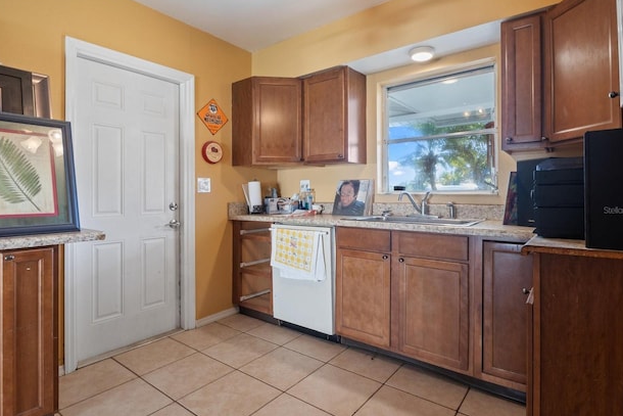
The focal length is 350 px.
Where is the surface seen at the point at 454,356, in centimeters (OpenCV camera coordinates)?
(83, 85, 200)

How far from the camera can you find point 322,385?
2.06 metres

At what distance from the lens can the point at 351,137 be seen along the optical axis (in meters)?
2.88

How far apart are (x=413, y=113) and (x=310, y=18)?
1.14 m

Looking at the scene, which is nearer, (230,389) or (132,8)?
(230,389)

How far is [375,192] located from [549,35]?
1.55 m

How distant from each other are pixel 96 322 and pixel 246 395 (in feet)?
4.11

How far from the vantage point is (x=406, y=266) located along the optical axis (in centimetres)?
217

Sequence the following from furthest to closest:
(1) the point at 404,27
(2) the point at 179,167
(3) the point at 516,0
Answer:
(2) the point at 179,167 → (1) the point at 404,27 → (3) the point at 516,0

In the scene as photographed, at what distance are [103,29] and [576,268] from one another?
120 inches

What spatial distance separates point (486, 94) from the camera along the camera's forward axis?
2542mm

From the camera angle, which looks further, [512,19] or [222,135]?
[222,135]

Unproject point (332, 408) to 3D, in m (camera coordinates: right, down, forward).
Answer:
(0.11, 1.07, 1.85)

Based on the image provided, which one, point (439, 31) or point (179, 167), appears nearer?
point (439, 31)

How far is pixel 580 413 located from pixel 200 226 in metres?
2.68

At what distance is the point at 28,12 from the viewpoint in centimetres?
211

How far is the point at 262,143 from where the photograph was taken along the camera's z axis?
3109mm

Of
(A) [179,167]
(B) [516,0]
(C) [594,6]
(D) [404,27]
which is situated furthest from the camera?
(A) [179,167]

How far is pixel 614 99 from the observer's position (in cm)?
164

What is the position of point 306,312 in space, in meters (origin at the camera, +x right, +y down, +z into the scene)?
(-0.03, 0.80, 2.66)

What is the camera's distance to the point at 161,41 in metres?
2.77

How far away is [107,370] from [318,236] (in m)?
1.62

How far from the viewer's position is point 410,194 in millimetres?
2714
